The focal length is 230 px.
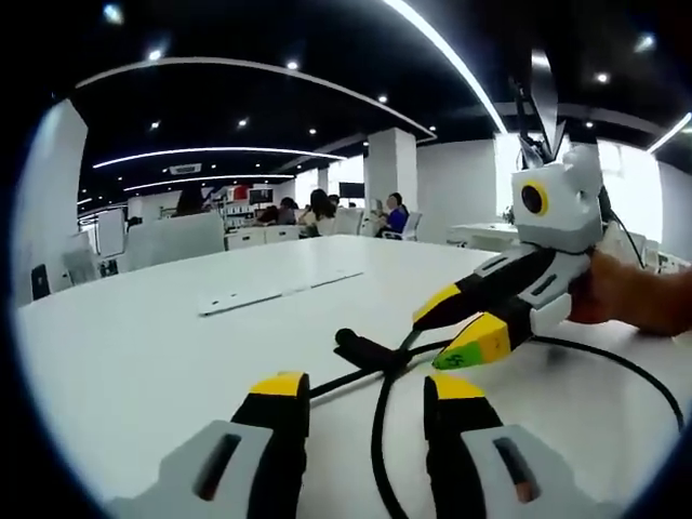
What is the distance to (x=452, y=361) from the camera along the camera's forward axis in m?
0.117

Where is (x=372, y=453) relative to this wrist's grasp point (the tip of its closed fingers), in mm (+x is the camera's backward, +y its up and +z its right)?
(37, -45, 8)

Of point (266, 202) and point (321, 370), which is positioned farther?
point (266, 202)

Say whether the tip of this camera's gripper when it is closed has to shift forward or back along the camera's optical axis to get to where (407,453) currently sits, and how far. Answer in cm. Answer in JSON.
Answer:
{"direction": "back", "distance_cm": 3.5}

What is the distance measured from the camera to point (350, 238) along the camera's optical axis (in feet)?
3.256

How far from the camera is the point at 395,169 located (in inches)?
162.16

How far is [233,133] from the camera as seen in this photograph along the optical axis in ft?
11.598

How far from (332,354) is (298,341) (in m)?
0.041

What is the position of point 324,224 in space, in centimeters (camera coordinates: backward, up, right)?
(-235.1, 43.4, -37.6)

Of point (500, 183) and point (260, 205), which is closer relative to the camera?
point (500, 183)

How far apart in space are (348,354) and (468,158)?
5.292 m

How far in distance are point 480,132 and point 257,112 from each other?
442.7 cm

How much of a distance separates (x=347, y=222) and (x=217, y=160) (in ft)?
16.389

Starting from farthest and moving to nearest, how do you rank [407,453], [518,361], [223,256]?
[223,256] → [518,361] → [407,453]

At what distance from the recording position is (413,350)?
0.555ft

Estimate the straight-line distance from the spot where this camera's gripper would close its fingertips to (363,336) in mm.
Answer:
93

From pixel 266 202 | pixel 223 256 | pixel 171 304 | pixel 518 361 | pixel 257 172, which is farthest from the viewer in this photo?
pixel 257 172

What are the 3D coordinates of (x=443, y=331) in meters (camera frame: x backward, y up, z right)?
(-0.217, -0.067, 0.085)

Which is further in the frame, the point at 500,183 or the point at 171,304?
the point at 500,183

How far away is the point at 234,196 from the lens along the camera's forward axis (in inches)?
199.59

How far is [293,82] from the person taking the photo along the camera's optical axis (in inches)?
90.95

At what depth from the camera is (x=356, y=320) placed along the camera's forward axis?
0.250 metres

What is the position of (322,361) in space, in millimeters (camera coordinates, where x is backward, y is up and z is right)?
(-176, -80, -32)

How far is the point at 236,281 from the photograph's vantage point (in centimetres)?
39.3

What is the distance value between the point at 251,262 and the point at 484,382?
583 millimetres

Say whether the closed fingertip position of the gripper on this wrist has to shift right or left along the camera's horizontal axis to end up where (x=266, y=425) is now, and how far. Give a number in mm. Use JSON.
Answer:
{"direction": "left", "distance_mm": 29}

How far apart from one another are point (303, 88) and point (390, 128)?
7.091 feet
